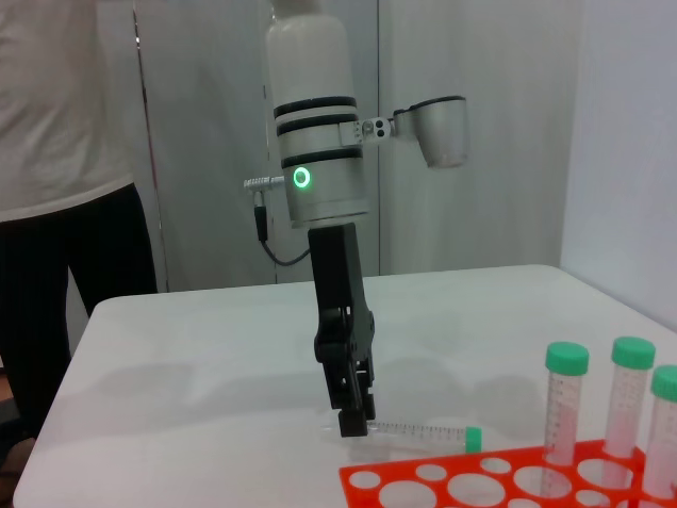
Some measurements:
| the tube at column 423, row 431 camera depth | 48.1 cm. |
